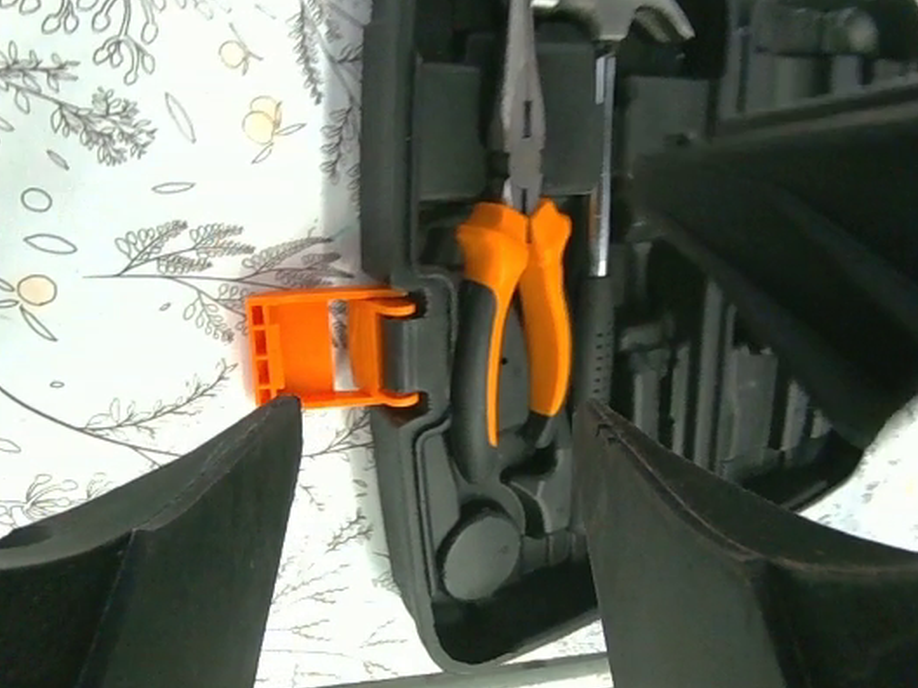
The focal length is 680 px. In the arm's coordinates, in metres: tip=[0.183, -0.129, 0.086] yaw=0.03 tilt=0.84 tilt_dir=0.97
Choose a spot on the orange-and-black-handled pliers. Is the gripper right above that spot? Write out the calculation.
Orange-and-black-handled pliers: pixel (513, 237)
Spot straight below the gripper: (310, 344)
Gap right in the picture ≈ 0.056 m
Gap up in the picture ≈ 0.032 m
Picture right, in the arm's axes = (cos(yaw), sin(yaw)) = (cos(0.03), sin(0.03)) = (1.000, 0.030)
Picture up, in the arm's axes = (-sin(yaw), cos(yaw)) = (-0.030, 1.000)
Move = gap right · picture right + gap up · picture up = 0.056 · (1.000, 0.030) + 0.032 · (-0.030, 1.000) = (0.055, 0.034) m
New position = tip + move = (0.183, -0.129) + (0.055, 0.034) = (0.238, -0.095) m
Length of the move = √(0.055² + 0.034²) = 0.065 m
Lined up (within 0.02 m)? 0.065 ≥ 0.02, so no
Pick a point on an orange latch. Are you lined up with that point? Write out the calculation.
Orange latch: pixel (286, 320)
Spot straight below the gripper: (310, 344)
Gap right in the picture ≈ -0.007 m
Gap up in the picture ≈ 0.009 m
Picture right, in the arm's axes = (cos(yaw), sin(yaw)) = (cos(0.03), sin(0.03)) = (1.000, 0.030)
Picture up, in the arm's axes = (-sin(yaw), cos(yaw)) = (-0.030, 1.000)
Move = gap right · picture right + gap up · picture up = -0.007 · (1.000, 0.030) + 0.009 · (-0.030, 1.000) = (-0.007, 0.009) m
New position = tip + move = (0.183, -0.129) + (-0.007, 0.009) = (0.176, -0.120) m
Length of the move = √((-0.007)² + 0.009²) = 0.011 m
Lined up (within 0.02 m)? 0.011 < 0.02, so yes
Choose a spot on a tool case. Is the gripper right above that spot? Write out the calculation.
Tool case: pixel (491, 562)
Spot straight below the gripper: (310, 344)
Gap right in the picture ≈ 0.061 m
Gap up in the picture ≈ -0.089 m
Picture right, in the arm's axes = (cos(yaw), sin(yaw)) = (cos(0.03), sin(0.03)) = (1.000, 0.030)
Picture up, in the arm's axes = (-sin(yaw), cos(yaw)) = (-0.030, 1.000)
Move = gap right · picture right + gap up · picture up = 0.061 · (1.000, 0.030) + (-0.089) · (-0.030, 1.000) = (0.064, -0.087) m
New position = tip + move = (0.183, -0.129) + (0.064, -0.087) = (0.247, -0.216) m
Length of the move = √(0.064² + (-0.087)²) = 0.108 m
Lined up (within 0.02 m)? 0.108 ≥ 0.02, so no
